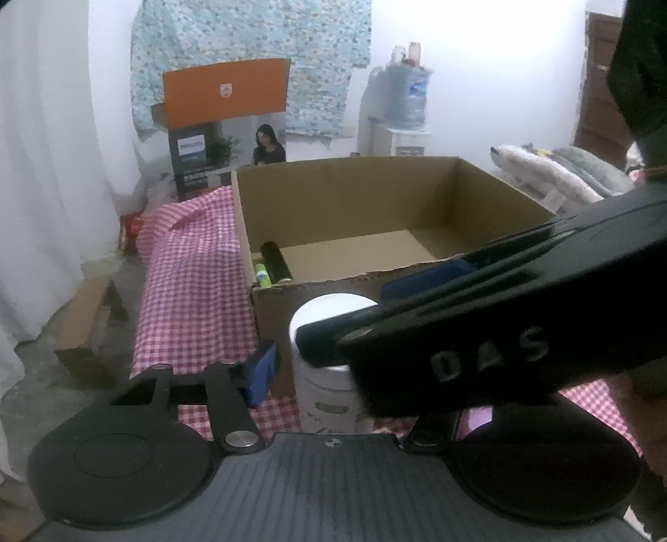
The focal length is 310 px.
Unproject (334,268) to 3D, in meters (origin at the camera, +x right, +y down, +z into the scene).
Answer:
(0.000, -0.008, 0.354)

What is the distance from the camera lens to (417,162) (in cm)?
37.4

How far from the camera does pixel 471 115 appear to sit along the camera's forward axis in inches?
72.67

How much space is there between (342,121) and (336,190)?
1.568 m

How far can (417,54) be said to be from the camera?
1.373 m

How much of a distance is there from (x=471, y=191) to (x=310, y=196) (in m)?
0.213

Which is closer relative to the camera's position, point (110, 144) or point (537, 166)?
point (537, 166)

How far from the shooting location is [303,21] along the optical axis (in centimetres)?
127.0

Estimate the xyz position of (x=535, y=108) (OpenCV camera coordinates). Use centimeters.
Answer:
(164.2, -137.1, 191.0)

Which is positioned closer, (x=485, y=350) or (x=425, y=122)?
(x=485, y=350)

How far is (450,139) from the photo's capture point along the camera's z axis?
1922 mm

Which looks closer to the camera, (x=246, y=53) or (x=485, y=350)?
(x=485, y=350)

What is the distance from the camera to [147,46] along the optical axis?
1070mm

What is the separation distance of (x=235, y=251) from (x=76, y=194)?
3.757 feet

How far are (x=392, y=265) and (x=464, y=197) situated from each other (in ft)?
0.493

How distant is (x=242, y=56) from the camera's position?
129.7cm

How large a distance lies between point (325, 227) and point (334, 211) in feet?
0.076

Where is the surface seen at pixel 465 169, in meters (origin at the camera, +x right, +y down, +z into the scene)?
(0.176, -0.143, 0.381)

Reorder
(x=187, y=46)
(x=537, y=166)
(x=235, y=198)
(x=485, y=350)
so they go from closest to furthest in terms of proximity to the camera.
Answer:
(x=485, y=350) → (x=235, y=198) → (x=537, y=166) → (x=187, y=46)

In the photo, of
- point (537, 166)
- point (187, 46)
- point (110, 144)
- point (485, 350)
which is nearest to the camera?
point (485, 350)

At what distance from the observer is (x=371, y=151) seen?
6.012 ft

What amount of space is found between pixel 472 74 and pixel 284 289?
7.383 ft

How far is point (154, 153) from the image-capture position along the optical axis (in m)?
1.432
